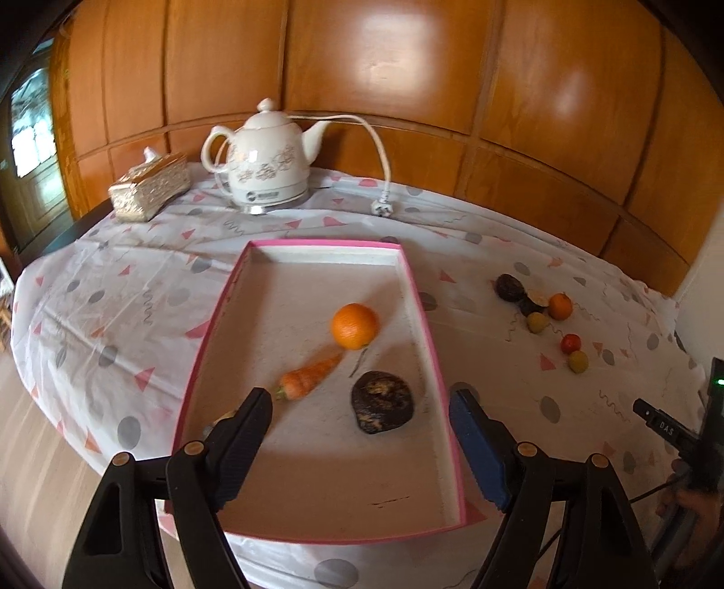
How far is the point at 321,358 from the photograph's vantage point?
238 millimetres

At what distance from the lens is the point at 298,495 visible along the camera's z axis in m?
0.156

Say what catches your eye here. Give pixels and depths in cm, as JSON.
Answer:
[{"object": "dark brown fruit", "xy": [381, 401], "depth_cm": 18.6}, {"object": "gold tissue box", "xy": [150, 191], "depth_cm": 40.2}, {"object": "white kettle", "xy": [267, 168], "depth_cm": 38.1}, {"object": "pink-rimmed tray", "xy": [384, 291], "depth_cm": 30.7}, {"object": "carrot", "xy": [310, 376], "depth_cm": 20.5}]

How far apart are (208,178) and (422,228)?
1.693ft

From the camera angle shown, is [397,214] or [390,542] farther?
[397,214]

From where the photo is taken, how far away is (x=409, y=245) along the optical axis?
38.4 centimetres

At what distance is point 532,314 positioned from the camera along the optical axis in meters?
0.301

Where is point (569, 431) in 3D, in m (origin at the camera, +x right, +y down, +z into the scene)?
(0.211, 0.117, 0.204)

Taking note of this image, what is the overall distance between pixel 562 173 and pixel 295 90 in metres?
0.555

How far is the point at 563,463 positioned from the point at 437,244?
1.194ft

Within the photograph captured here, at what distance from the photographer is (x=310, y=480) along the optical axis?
16.5cm

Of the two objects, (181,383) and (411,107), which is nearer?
(181,383)

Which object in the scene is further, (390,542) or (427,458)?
(427,458)

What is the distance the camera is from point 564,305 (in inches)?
12.19

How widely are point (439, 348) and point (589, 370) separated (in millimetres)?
225

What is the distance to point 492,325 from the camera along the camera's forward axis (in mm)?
297

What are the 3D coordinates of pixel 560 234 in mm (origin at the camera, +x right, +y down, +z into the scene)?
(436, -176, 471)

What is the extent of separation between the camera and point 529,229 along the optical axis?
473 millimetres
